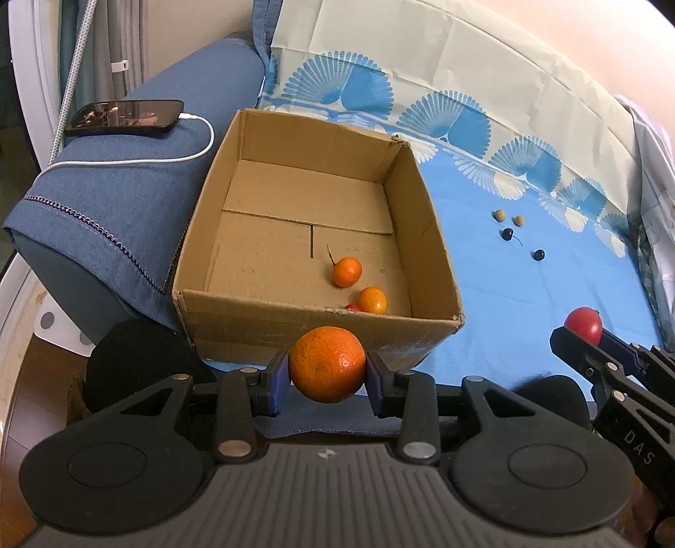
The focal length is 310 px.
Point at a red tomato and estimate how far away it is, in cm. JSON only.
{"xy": [584, 322], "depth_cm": 14.3}
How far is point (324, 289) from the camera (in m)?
0.406
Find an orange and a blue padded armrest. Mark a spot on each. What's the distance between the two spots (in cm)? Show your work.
Orange: pixel (327, 360), depth ≈ 12.7 cm
Blue padded armrest: pixel (118, 221), depth ≈ 25.2 cm
Offset across the image ≈ 22.4 cm
Depth offset = 25.2 - 12.7 = 12.5 cm
Total distance = √(offset across the image² + depth offset²) = √(22.4² + 12.5²) = 25.7 cm
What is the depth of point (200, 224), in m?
0.316
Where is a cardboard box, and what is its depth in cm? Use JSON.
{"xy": [294, 187], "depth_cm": 49.9}
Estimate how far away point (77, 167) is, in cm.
24.1
